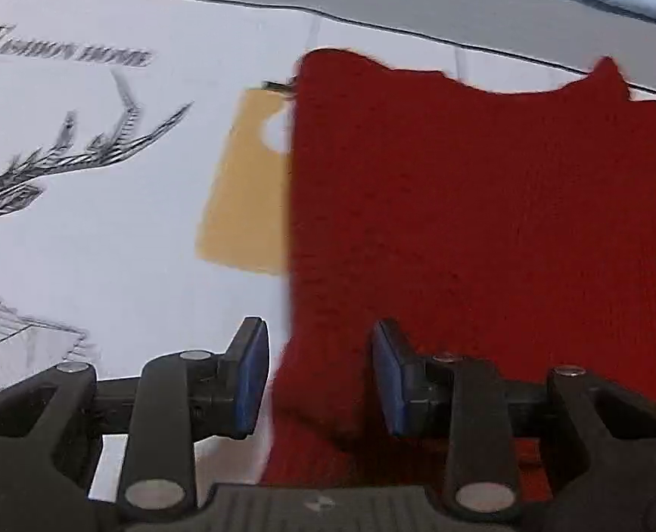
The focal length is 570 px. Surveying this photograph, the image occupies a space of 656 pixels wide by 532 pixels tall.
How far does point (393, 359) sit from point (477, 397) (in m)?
0.031

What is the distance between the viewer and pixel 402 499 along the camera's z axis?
65mm

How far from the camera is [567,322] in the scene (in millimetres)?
235

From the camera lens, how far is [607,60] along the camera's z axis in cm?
31.8

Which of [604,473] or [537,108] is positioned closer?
[604,473]

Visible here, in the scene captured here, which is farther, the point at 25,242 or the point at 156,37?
the point at 156,37

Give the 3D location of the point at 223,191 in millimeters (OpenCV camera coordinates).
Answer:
(-50, -35, 263)

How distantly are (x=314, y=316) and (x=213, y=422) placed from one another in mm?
122

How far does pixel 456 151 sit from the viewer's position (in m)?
0.275

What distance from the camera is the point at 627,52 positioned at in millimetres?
381

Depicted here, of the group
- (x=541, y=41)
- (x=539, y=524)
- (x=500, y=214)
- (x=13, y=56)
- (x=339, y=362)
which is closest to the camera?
(x=539, y=524)

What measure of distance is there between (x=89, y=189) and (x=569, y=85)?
0.920 feet

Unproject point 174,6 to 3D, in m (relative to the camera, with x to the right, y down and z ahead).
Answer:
(-0.103, -0.171, 0.338)

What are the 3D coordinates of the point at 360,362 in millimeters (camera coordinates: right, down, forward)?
(12, 37, 213)

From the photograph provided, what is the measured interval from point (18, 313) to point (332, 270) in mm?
137

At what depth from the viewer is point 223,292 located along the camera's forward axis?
0.236 meters

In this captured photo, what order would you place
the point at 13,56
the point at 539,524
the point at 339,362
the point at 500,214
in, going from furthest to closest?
the point at 13,56 > the point at 500,214 > the point at 339,362 > the point at 539,524

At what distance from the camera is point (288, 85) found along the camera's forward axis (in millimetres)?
306

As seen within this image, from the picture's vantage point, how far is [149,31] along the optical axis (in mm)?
320

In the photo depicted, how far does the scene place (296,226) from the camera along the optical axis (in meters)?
0.245

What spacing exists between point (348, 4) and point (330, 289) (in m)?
0.230

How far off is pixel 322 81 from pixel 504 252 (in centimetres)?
13.0

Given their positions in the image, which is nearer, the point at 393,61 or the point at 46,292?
the point at 46,292
